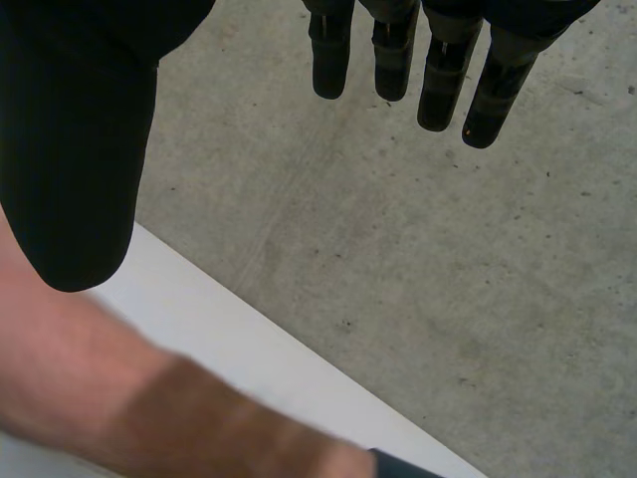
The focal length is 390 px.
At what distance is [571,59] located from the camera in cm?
56.2

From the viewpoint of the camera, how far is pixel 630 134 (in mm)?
546

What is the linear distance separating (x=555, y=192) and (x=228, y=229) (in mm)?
543

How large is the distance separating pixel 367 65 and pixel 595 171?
0.380 meters

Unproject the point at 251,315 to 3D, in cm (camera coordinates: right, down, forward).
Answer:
(-11.2, 13.9, 68.8)

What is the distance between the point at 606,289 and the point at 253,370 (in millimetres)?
521

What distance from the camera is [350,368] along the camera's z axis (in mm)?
675

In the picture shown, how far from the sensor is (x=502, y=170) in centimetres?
59.5

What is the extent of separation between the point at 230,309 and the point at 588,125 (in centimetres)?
61.8

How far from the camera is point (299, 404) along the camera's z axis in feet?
1.740

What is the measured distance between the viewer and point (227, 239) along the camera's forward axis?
2.408 ft

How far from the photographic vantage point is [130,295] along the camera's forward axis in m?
0.550

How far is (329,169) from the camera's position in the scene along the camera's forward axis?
0.673 m

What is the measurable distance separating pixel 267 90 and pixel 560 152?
48.4 cm

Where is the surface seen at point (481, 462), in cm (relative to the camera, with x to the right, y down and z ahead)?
(26.6, 36.3, 62.1)

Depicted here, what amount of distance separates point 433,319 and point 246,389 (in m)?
0.316

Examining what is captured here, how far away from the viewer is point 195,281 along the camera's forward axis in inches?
27.28

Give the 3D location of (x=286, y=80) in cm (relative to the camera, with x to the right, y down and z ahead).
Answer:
(-5.1, -27.3, 68.7)
